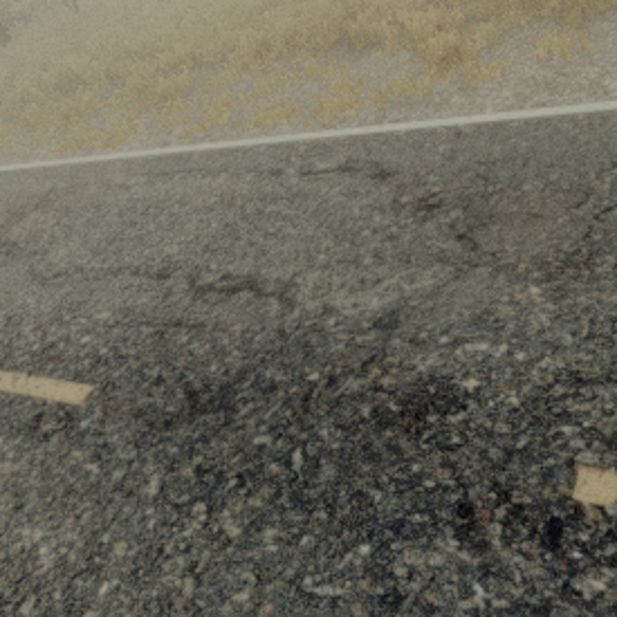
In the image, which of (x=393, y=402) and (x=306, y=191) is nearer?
(x=393, y=402)

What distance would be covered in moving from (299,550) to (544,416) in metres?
1.40

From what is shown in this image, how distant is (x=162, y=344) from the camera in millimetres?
5470

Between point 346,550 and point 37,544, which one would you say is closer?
point 346,550

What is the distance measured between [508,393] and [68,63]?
11.6m

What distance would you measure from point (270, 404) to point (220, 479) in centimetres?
54

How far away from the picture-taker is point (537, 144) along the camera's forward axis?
564 cm

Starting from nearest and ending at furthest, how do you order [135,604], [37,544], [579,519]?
[579,519] → [135,604] → [37,544]

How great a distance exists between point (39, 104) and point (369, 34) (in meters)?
6.93

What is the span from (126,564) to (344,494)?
4.16 ft

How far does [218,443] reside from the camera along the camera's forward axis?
176 inches

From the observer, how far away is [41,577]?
4.26 m

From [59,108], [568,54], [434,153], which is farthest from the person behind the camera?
[59,108]

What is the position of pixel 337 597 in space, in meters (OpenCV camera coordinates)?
(0.14, 1.31, 3.43)

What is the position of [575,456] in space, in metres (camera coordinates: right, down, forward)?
(1.28, 0.69, 3.44)

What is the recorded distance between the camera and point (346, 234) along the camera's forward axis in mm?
5652

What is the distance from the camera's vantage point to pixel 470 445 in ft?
12.2

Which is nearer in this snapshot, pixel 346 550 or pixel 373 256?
pixel 346 550

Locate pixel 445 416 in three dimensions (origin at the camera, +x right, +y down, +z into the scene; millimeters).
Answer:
(748, 568, 3922)

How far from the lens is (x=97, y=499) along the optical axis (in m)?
4.53

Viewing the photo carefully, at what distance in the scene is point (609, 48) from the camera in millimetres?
6746

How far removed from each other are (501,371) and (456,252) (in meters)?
1.20

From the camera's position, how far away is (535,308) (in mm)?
4246
